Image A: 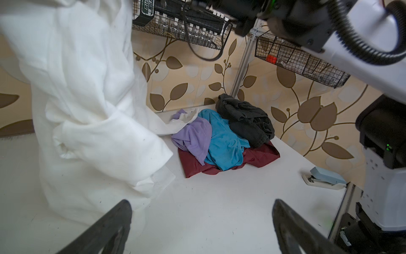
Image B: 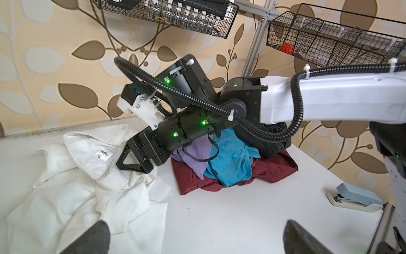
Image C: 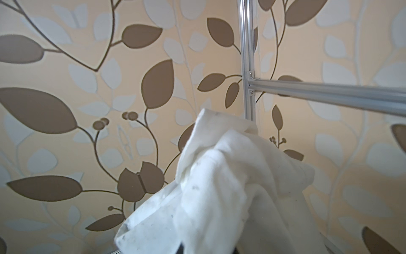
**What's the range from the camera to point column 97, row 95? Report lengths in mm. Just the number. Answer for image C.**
393

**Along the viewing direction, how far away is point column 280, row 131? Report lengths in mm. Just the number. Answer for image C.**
495

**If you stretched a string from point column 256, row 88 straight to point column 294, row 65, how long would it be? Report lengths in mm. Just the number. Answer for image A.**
305

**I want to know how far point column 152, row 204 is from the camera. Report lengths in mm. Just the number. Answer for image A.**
359

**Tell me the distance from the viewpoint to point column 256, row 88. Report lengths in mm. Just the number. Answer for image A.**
873

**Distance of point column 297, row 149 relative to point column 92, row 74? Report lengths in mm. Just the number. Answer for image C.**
628

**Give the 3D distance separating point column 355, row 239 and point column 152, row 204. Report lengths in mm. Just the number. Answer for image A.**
545

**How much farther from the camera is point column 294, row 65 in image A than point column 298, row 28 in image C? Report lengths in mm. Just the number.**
212

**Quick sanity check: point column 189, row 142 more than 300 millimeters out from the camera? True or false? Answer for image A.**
true

